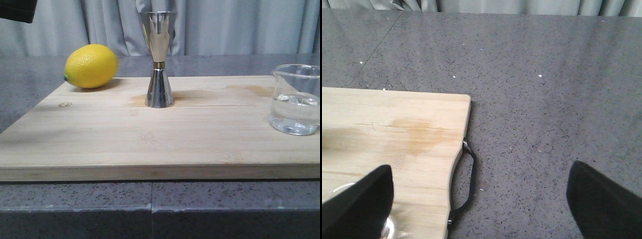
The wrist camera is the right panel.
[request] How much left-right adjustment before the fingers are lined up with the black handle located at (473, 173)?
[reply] Left: 0.4 inches.
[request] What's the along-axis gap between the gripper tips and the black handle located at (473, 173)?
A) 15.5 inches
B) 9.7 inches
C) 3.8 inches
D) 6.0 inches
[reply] D) 6.0 inches
